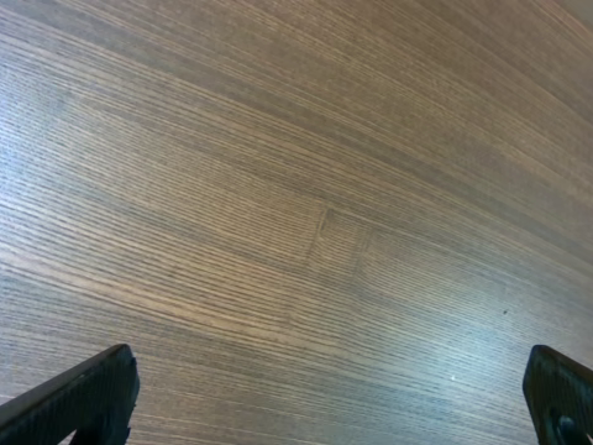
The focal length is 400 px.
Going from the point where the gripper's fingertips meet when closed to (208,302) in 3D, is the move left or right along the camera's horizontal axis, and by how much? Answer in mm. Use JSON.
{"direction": "left", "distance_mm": 60}

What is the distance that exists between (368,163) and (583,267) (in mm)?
238

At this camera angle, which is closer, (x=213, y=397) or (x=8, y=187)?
(x=8, y=187)

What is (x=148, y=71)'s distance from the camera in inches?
9.72

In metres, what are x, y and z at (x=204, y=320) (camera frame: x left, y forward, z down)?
(0.054, 0.244, 0.058)

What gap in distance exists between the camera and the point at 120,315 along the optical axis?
23.1 cm

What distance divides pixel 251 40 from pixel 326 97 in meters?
0.062

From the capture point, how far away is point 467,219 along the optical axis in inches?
12.20

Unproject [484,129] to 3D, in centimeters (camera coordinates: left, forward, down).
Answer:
(-15.8, 32.3, -7.9)

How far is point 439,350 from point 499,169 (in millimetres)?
158

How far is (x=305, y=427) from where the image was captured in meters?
0.257

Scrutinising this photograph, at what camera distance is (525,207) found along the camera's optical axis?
0.330 metres

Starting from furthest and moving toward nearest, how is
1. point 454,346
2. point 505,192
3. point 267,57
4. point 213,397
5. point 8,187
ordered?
point 505,192 > point 454,346 > point 267,57 > point 213,397 > point 8,187

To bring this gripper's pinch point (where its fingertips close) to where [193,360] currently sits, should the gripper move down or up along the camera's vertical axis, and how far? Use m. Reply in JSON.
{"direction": "down", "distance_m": 0.047}

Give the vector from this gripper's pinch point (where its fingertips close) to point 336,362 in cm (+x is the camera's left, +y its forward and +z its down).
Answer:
(-1.9, 17.2, 6.0)

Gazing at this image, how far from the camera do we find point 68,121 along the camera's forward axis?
232mm

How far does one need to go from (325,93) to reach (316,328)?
0.161 meters

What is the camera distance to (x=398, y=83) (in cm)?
30.0

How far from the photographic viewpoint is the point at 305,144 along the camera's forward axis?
0.273m

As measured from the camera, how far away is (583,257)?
0.348m

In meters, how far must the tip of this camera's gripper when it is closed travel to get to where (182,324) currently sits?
0.165

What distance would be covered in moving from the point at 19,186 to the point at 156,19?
0.123 metres

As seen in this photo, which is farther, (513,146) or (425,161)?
(513,146)

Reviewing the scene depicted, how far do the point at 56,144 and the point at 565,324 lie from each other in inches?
15.98

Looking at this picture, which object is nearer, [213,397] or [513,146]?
[213,397]

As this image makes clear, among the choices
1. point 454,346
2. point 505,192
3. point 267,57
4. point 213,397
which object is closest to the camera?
point 213,397

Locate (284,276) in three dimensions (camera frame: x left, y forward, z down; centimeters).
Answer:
(0.7, 26.1, 3.5)
